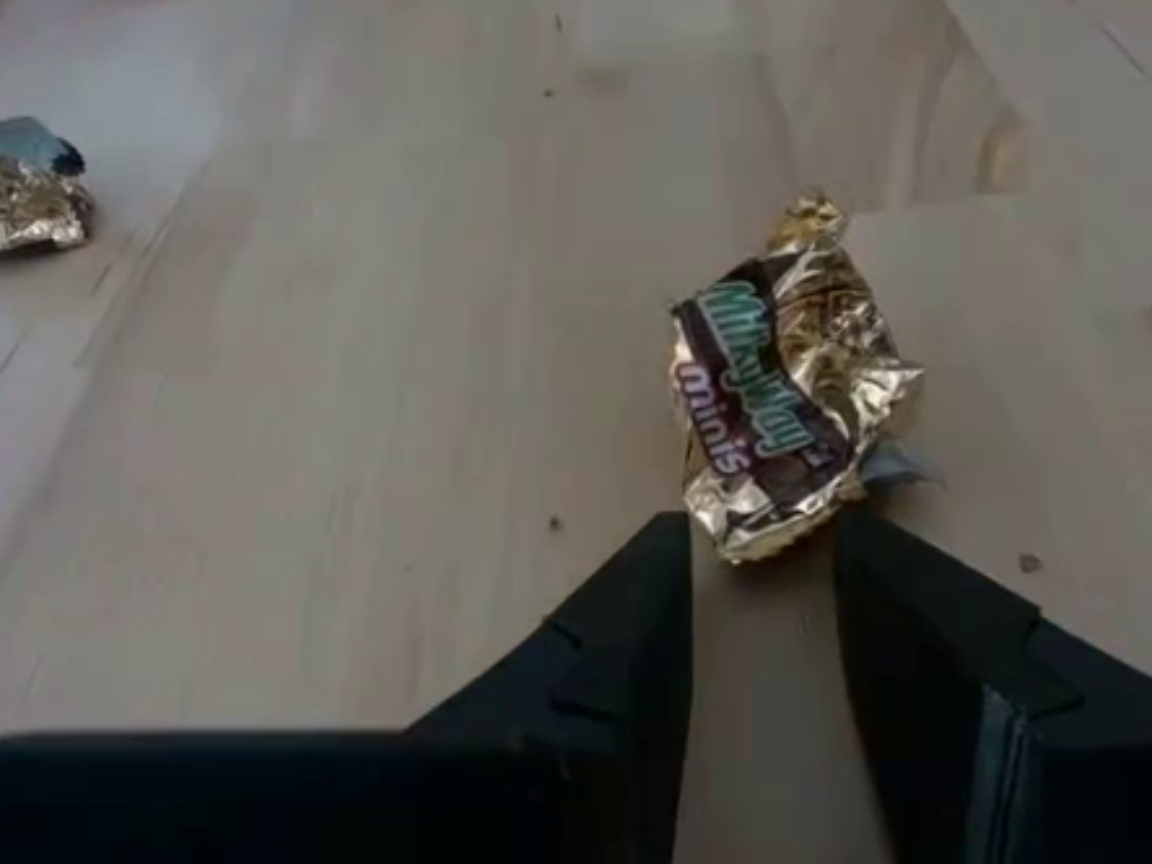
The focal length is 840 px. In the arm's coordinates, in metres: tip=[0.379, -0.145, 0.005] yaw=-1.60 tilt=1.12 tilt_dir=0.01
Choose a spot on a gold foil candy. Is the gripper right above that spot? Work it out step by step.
Gold foil candy: pixel (779, 411)
Spot straight below the gripper: (752, 550)
Offset right in the image ~ 0.005 m
Offset up in the image ~ 0.013 m
Image right, in the arm's axes = (cos(yaw), sin(yaw)) = (cos(-1.60), sin(-1.60)) = (-0.029, -1.000)
Image up, in the arm's axes = (-sin(yaw), cos(yaw)) = (1.000, -0.029)
Move = offset right * image right + offset up * image up = 0.005 * (-0.029, -1.000) + 0.013 * (1.000, -0.029) = (0.013, -0.005) m
New position = tip + move = (0.379, -0.145) + (0.013, -0.005) = (0.392, -0.150) m
Distance to move = sqrt(0.013**2 + (-0.005)**2) = 0.014 m
Lined up (within 0.02 m)? 0.014 < 0.02, so yes
